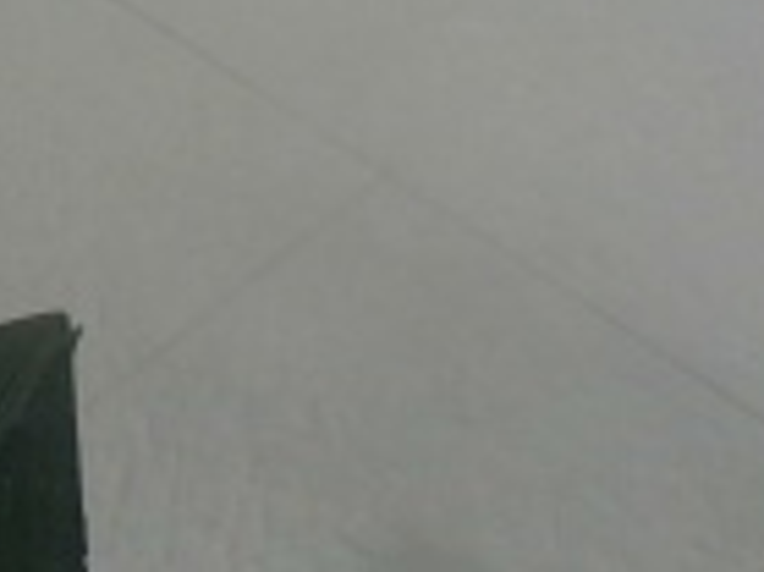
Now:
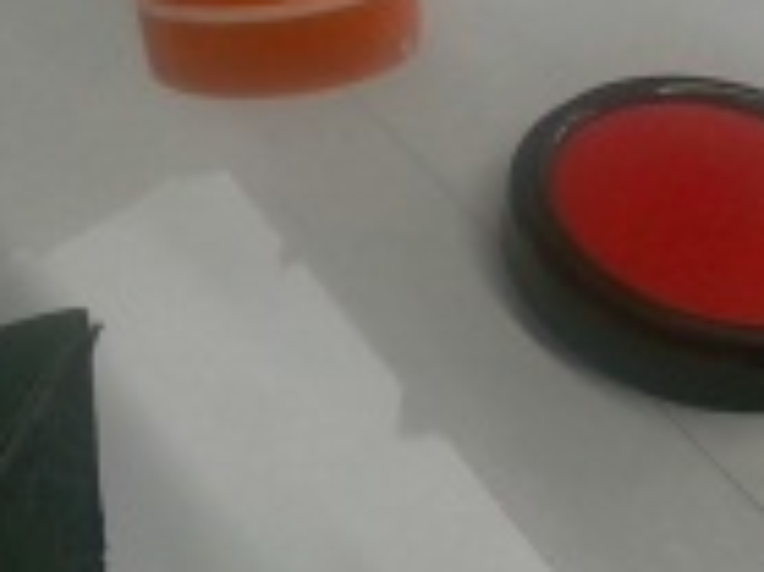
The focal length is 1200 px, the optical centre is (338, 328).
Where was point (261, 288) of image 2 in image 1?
out of view
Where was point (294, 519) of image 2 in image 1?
out of view
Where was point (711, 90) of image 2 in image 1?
out of view
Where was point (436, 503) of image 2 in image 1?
out of view
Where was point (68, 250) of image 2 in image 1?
out of view
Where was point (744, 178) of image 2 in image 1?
out of view
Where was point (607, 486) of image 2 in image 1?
out of view
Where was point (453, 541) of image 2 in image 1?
out of view
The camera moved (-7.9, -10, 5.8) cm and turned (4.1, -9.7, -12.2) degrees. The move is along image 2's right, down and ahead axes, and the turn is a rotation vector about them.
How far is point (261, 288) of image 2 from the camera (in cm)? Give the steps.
Same point in image 1: out of view, so can't triangulate
Estimated depth ≈ 18.9 cm
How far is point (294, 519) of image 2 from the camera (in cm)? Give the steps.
Same point in image 1: out of view, so can't triangulate
Estimated depth ≈ 16.3 cm
